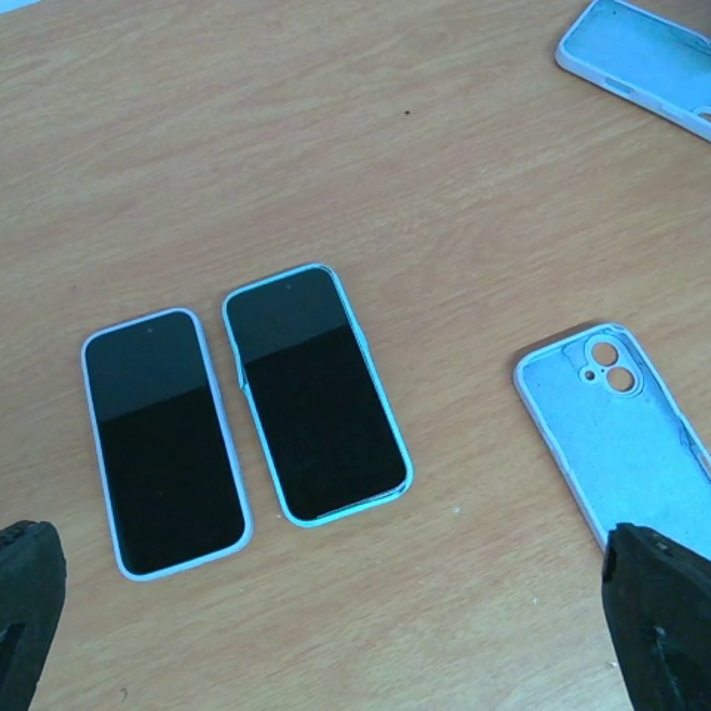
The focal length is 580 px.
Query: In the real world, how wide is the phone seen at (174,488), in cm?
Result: 7.6 cm.
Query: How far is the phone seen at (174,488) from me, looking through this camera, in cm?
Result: 32.4 cm.
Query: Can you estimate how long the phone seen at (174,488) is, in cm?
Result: 15.1 cm.
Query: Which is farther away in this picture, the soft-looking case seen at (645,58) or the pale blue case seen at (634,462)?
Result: The soft-looking case.
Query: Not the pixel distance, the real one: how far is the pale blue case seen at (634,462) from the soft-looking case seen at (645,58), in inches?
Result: 11.9 in.
